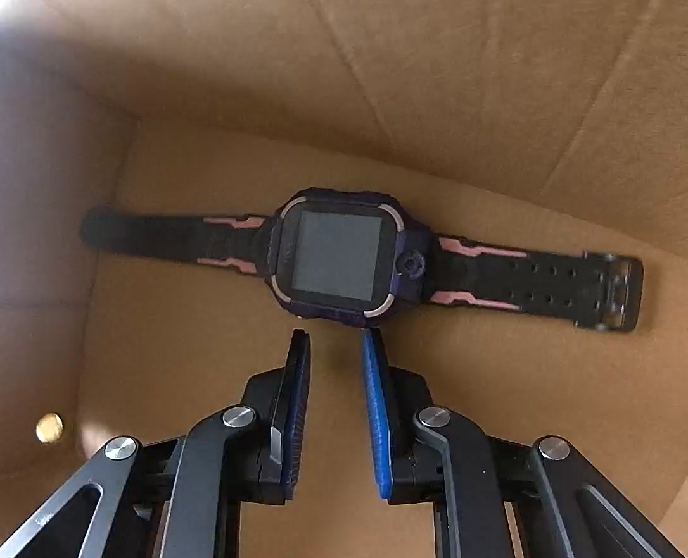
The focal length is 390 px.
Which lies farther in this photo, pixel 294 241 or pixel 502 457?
pixel 294 241

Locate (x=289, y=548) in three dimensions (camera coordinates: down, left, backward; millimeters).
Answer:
(116, 22, -135)

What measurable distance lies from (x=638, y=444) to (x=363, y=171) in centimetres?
13.9

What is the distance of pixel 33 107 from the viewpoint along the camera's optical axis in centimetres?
9.9

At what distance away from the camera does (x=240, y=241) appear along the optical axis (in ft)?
0.422

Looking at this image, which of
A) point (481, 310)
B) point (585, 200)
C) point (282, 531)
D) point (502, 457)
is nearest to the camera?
point (502, 457)

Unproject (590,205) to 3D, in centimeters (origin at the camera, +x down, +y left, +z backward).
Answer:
(-2.0, -7.2, -9.6)

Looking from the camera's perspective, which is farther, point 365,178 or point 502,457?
point 365,178

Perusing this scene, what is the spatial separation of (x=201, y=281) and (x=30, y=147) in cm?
8.9

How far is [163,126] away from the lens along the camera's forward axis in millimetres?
149

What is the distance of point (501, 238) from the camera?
0.114m

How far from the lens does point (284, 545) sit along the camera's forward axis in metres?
0.136

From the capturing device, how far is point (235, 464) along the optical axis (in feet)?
0.232

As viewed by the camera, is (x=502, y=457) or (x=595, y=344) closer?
(x=502, y=457)

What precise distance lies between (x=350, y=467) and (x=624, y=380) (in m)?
0.099

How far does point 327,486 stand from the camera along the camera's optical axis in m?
0.130

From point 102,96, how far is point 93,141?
0.020 meters

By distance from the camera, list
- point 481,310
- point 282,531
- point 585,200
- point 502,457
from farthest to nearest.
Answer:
point 282,531 > point 481,310 > point 585,200 > point 502,457

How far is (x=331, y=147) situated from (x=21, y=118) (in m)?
0.119

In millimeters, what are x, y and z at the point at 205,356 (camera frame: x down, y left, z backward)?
(31, 54, -144)

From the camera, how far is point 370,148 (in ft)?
0.384

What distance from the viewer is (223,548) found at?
0.049 metres

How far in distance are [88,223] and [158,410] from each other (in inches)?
3.51
